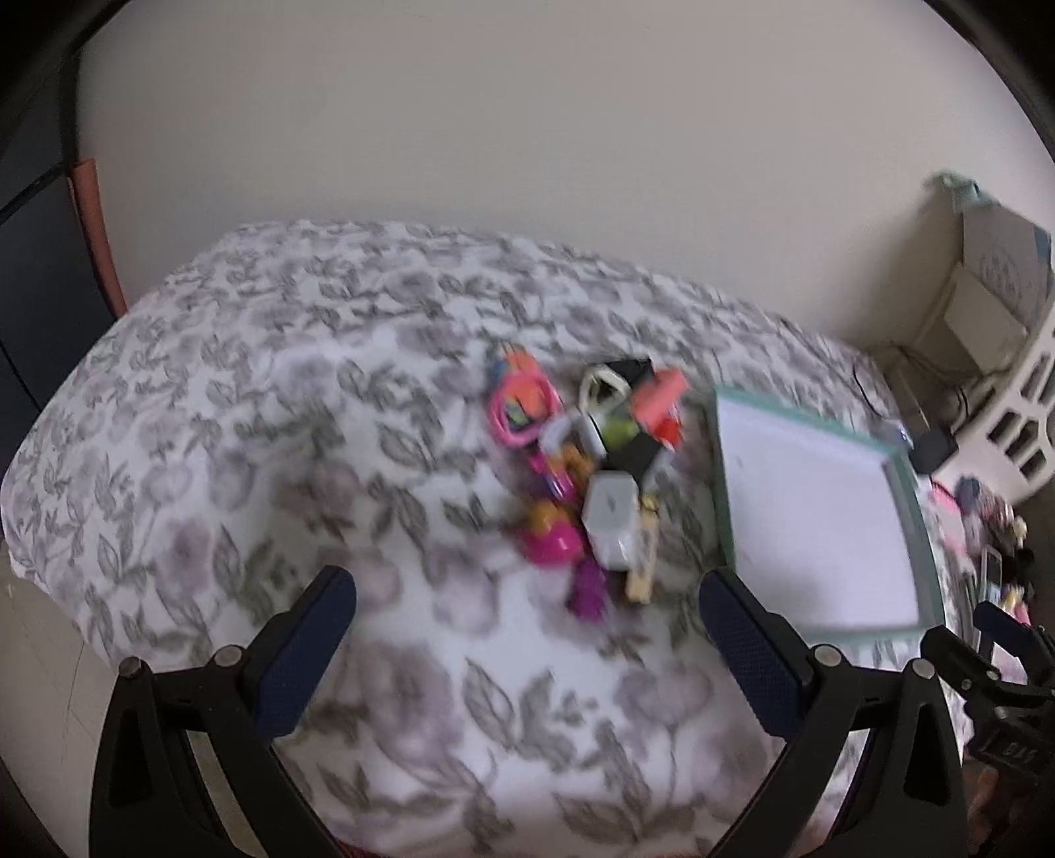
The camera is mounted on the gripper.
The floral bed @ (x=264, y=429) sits 12 inches from the camera.
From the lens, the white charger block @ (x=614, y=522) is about 9 inches away.
